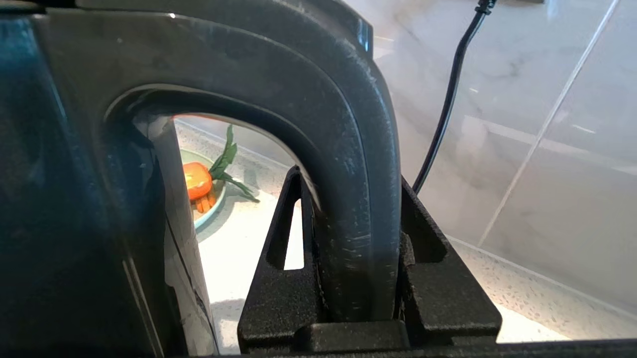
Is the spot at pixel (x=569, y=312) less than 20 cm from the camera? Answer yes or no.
no

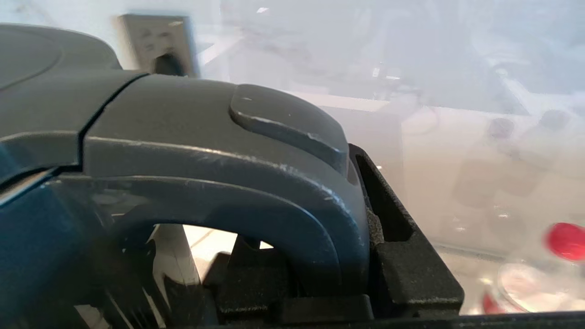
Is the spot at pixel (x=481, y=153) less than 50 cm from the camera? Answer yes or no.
yes

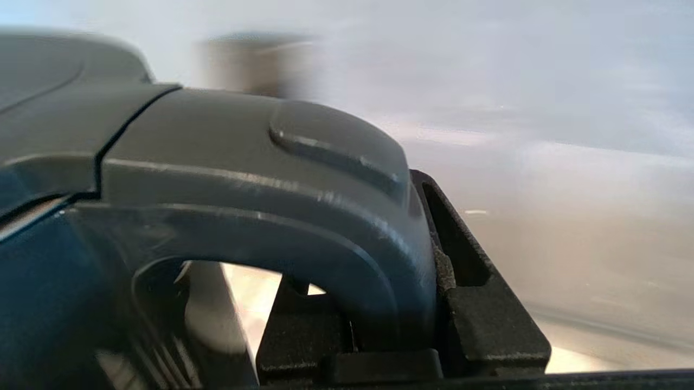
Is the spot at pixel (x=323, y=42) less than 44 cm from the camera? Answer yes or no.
yes

